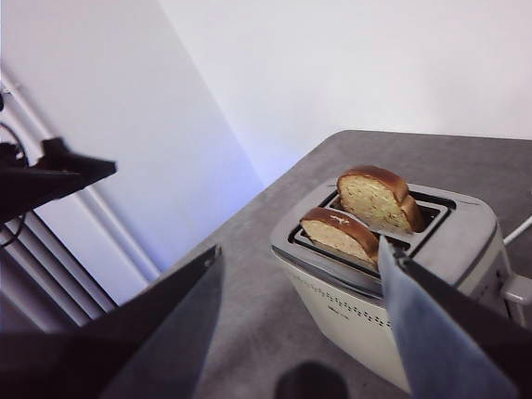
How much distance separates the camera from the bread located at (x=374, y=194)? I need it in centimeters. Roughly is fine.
Approximately 47 centimeters
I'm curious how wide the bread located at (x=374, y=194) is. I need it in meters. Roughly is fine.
Approximately 0.07 meters
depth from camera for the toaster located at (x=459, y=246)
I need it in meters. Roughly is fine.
Approximately 0.38 meters
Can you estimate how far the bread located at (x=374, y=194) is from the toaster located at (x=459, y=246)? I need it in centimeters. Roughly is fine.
Approximately 12 centimeters
